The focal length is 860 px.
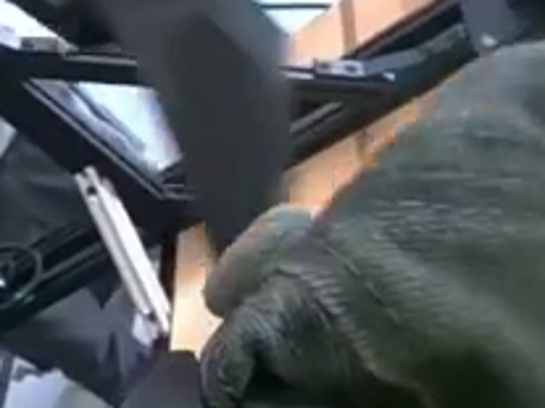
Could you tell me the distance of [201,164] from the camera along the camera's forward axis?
0.465 ft

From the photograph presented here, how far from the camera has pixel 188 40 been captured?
0.148 meters

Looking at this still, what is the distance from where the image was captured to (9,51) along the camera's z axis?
636 mm

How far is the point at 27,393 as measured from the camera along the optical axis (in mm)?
2414

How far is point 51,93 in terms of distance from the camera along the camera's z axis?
67.4cm

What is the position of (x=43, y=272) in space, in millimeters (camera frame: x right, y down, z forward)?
(-243, 72, 869)

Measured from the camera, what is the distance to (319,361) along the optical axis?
4.00 inches

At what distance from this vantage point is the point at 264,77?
157 mm

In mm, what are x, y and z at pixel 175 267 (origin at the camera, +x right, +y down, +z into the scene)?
(-90, 57, 754)

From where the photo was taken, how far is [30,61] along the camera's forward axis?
0.642m

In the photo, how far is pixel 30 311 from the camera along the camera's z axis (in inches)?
34.33

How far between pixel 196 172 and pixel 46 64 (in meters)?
0.539

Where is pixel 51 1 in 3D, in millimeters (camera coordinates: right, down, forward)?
(-50, -45, 186)
